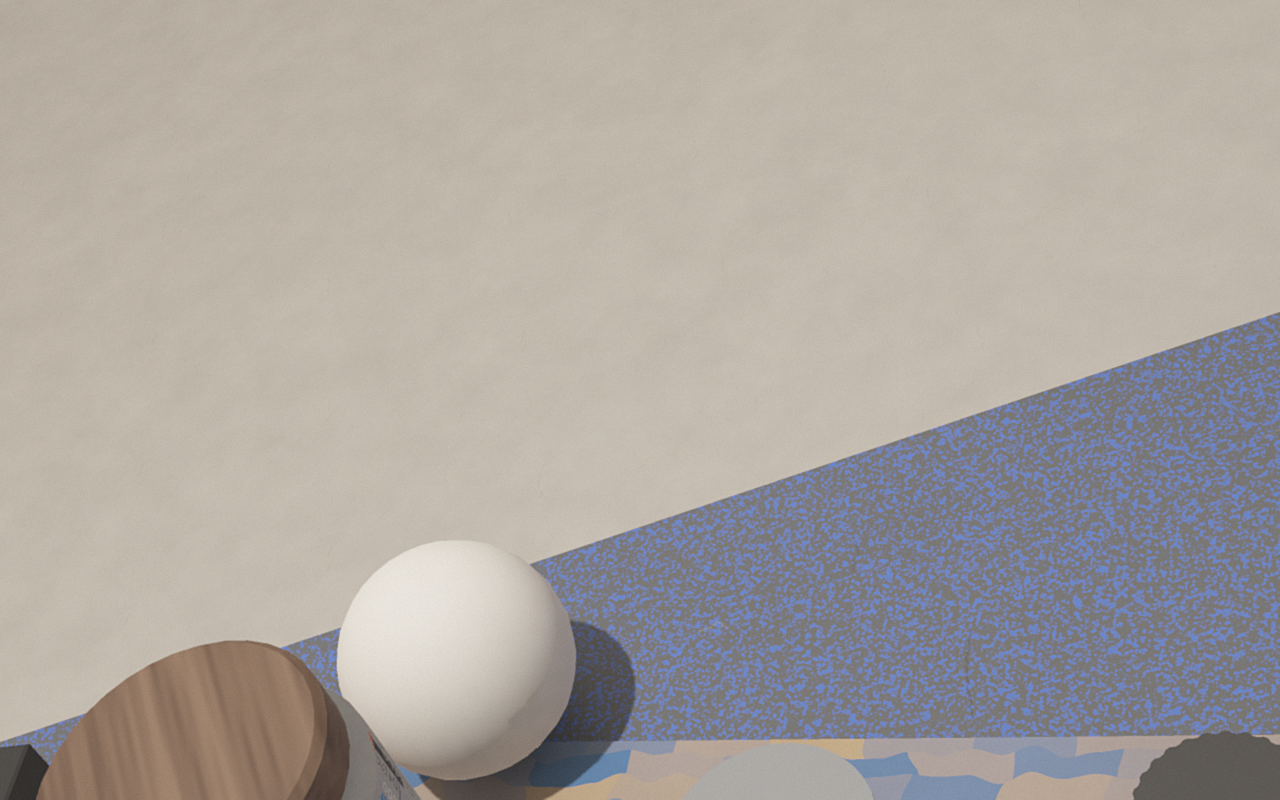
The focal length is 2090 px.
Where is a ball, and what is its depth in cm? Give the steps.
Location: (457, 658)
Edges: (386, 564), (533, 750)
Apparent size = sqrt((533 - 386)^2 + (750 - 564)^2) = 237 px
Physical size: about 6.5 cm
Distance from the camera = focal length * physical size / apparent size = 2090 * 6.5 / 237 = 57.3 cm
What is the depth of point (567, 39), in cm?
220.5
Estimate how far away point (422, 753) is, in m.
0.56
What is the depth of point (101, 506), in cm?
191.7
